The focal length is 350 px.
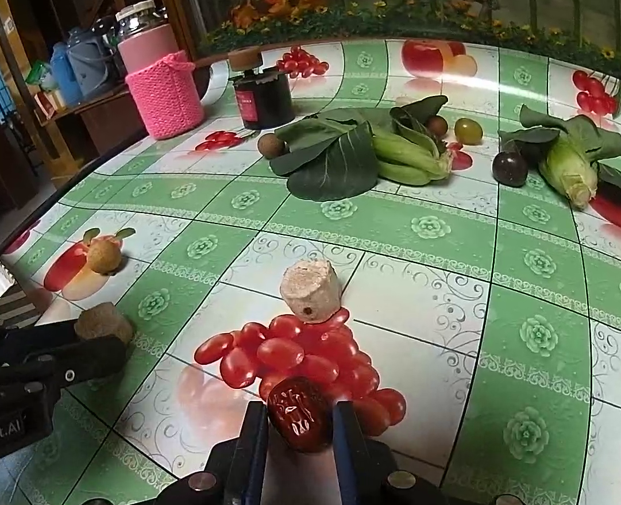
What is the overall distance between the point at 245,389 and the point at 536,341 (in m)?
0.131

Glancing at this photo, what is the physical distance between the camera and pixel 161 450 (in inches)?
4.64

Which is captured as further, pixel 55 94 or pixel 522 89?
pixel 55 94

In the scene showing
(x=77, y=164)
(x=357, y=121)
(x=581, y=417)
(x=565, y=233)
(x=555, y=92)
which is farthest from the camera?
(x=77, y=164)

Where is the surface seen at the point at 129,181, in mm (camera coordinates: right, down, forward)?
(-184, -81, 330)

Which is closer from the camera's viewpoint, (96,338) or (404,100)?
(96,338)

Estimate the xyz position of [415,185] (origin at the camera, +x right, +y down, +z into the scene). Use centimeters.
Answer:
(7.1, -4.8, 23.3)

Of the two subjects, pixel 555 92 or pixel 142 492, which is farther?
pixel 555 92

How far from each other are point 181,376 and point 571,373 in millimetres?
176

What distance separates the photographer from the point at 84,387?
14.6 cm

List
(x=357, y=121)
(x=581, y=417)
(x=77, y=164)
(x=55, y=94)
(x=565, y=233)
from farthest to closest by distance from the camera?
1. (x=77, y=164)
2. (x=55, y=94)
3. (x=357, y=121)
4. (x=565, y=233)
5. (x=581, y=417)

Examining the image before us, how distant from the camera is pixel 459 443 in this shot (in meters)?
0.106

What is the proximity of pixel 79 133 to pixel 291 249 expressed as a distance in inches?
82.11

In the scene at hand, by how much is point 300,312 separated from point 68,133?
211.8 cm

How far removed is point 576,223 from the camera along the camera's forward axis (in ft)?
0.628

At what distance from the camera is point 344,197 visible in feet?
0.756

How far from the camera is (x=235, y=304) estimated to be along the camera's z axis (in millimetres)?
173

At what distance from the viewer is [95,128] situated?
1358mm

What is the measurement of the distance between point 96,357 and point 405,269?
0.155 m

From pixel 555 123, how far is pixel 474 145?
0.078 metres

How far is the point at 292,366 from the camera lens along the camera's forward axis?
0.461ft

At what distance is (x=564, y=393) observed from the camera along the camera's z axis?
111mm

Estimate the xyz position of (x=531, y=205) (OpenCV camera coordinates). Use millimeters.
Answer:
(149, -39, 208)
